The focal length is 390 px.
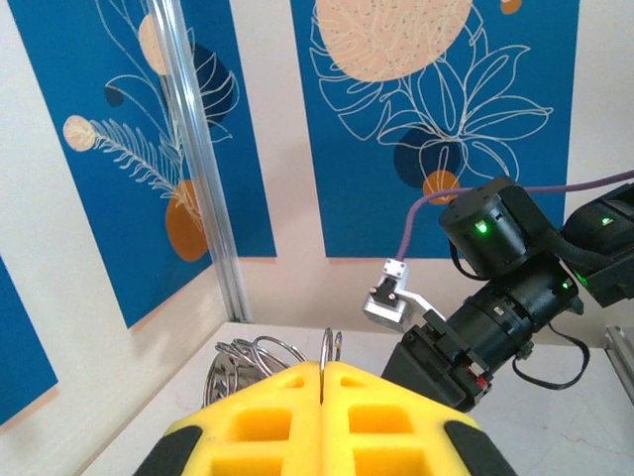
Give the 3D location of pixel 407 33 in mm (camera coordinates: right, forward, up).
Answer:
(140, 601, 317)

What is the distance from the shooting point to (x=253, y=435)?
0.071m

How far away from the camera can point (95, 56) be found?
58.2 centimetres

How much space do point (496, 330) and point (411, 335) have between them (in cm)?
6.5

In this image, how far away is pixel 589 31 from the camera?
0.528m

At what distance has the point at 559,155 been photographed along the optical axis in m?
0.592

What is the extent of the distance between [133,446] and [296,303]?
15.90 inches

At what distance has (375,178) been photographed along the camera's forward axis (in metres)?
0.701

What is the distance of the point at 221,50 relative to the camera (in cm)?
70.8

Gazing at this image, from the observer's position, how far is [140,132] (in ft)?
2.173

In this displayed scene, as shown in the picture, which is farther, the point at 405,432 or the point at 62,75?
the point at 62,75

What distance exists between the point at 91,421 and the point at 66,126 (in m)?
0.425

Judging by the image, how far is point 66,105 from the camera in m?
0.537

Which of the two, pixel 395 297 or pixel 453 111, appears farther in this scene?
pixel 453 111

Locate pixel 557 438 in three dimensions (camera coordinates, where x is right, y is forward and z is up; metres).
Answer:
(0.294, 0.473, -0.247)

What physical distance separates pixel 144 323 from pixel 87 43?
44.5cm

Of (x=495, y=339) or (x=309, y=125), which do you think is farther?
(x=309, y=125)
